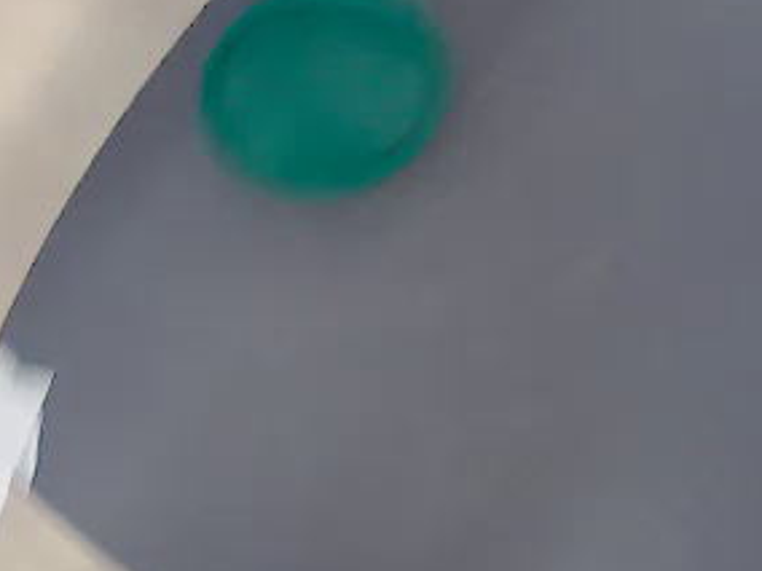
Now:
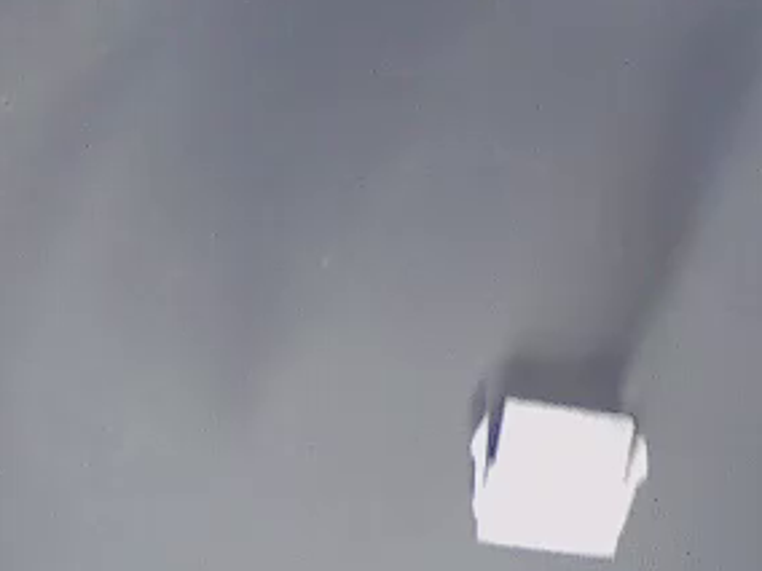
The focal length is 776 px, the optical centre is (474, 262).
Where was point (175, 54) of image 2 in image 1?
[669, 405]
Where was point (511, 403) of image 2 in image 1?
out of view
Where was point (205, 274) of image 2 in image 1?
[697, 544]
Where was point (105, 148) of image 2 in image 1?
[623, 468]
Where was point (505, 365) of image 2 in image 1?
out of view
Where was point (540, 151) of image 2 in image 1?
out of view
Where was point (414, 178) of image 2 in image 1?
out of view
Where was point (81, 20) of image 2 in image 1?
[580, 363]
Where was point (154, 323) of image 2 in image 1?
out of view
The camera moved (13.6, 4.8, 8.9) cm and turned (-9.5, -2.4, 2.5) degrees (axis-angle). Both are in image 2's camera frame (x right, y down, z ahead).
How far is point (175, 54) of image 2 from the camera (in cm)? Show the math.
Same point in image 1: (669, 405)
Lens distortion: too large to triangulate
Estimated depth ≈ 14.4 cm
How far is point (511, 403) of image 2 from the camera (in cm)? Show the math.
Same point in image 1: out of view, so can't triangulate
Estimated depth ≈ 13.1 cm
